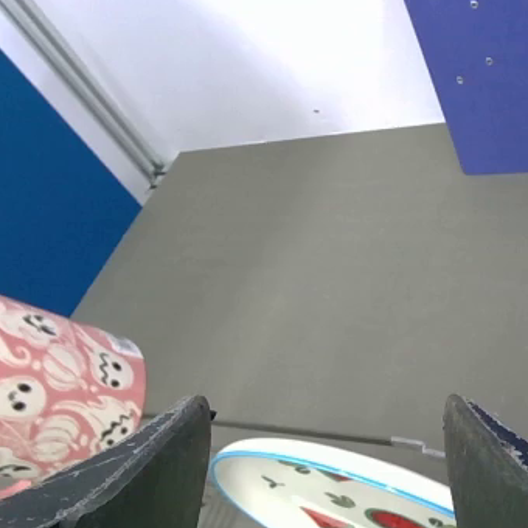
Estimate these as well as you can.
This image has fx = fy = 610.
Assuming x increases rightward, does the white plate near (x=370, y=516) have a larger x-coordinate than the image's centre pixel?
yes
The ghost-print pink cup near (x=53, y=387) would fall on which page of a book spread, right or left, if the image is printed as-is?
left
Would a small rightward step of the gripper, as seen by the wrist camera, shrink its side-to-side gap to the ghost-print pink cup near (x=53, y=387)?
no
To centre the white plate near (x=370, y=516) by trimming the frame, which side should I trim, right or left?
left
